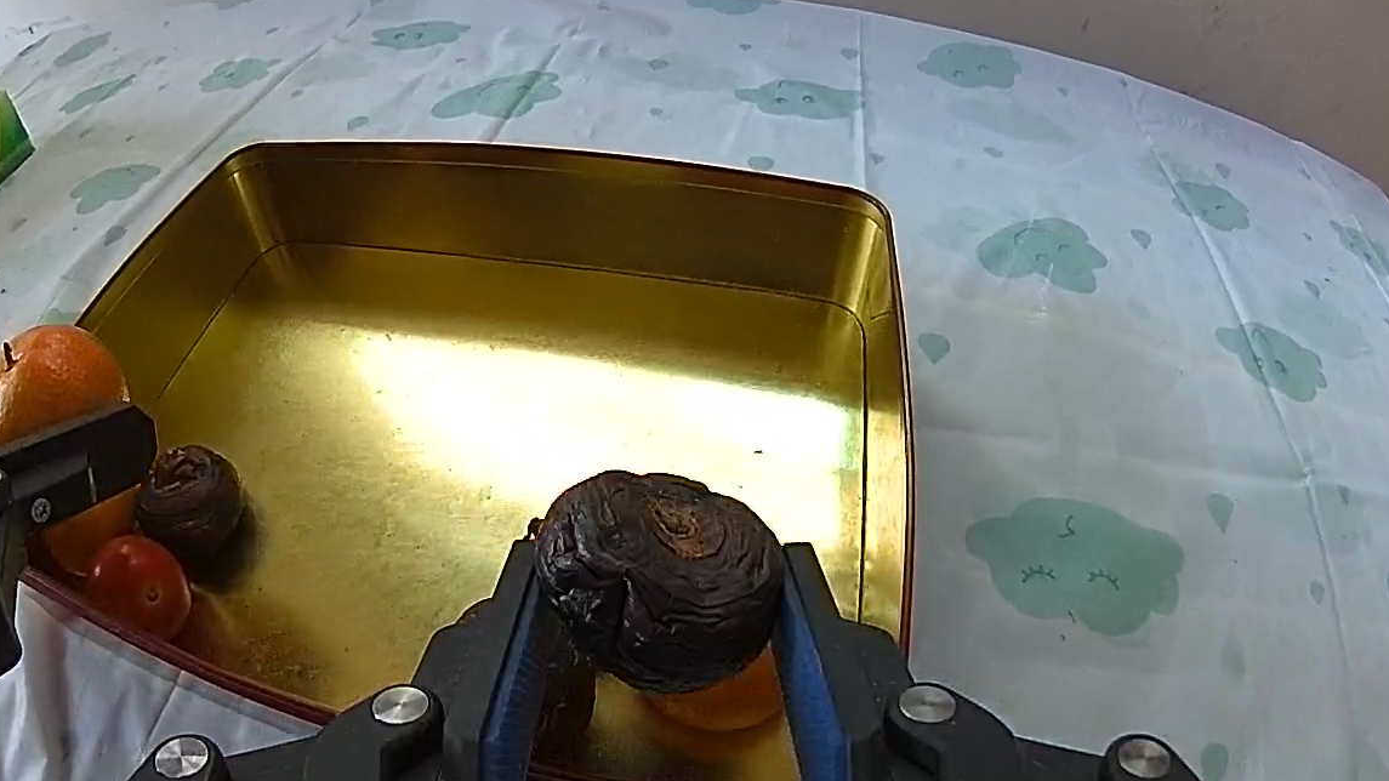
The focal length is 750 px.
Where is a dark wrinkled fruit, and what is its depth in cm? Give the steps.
Location: (661, 570)
Endpoints: (541, 526), (771, 633)
Apparent size = sqrt((771 - 541)^2 + (633 - 526)^2) = 254 px
Actual size: about 3.8 cm
Distance from the camera = focal length * actual size / apparent size = 750 * 3.8 / 254 = 11.2 cm
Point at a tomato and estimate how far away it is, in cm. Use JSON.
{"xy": [135, 581], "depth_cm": 15.0}
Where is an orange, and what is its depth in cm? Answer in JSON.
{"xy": [735, 702], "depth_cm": 14.6}
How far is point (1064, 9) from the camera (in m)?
0.487
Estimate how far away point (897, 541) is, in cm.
14.7
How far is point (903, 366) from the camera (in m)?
0.168
